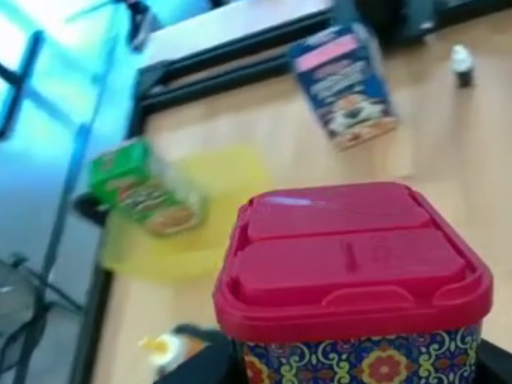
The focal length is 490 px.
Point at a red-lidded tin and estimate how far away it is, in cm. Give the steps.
Pixel: (352, 290)
Edges: (242, 355), (475, 355)
Span in pixels = 475 - 242 = 233 px
Actual span: about 3.9 cm
Depth = focal length * actual span / span in pixels = 490 * 3.9 / 233 = 8.2 cm
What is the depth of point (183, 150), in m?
0.660
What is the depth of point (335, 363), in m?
0.080
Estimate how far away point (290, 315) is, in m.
0.077
